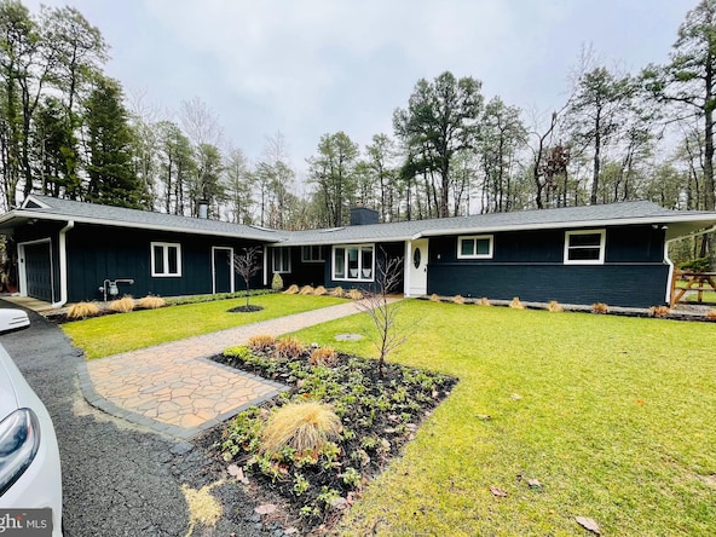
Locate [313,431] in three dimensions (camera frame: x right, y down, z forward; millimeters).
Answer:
(-338, 1229, 2200)

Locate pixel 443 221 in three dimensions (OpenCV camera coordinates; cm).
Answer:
(351, -194, 1214)

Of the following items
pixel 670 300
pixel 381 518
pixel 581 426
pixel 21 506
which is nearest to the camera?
pixel 21 506

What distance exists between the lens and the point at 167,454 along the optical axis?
7.10 feet

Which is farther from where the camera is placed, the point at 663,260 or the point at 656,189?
the point at 656,189

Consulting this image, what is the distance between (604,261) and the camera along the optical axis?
8.64 metres

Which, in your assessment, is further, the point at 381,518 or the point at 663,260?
the point at 663,260

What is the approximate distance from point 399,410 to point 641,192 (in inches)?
1076

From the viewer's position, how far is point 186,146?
64.4 ft

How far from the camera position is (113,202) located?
1657 centimetres

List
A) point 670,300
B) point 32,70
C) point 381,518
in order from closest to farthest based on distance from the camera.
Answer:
point 381,518 < point 670,300 < point 32,70

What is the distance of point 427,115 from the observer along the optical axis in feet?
59.6

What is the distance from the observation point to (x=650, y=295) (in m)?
8.10

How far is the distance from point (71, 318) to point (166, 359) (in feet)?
16.3

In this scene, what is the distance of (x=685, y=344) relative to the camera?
5.06 metres

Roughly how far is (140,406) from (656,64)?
22.0m

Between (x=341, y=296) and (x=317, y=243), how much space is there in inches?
99.7

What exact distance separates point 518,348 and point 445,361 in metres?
1.48

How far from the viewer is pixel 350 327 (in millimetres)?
6261

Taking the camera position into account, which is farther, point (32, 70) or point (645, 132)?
point (645, 132)

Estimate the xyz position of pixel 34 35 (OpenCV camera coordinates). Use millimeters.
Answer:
(-14200, -10221, 12436)

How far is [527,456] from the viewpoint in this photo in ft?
7.16

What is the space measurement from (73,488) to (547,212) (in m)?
12.7
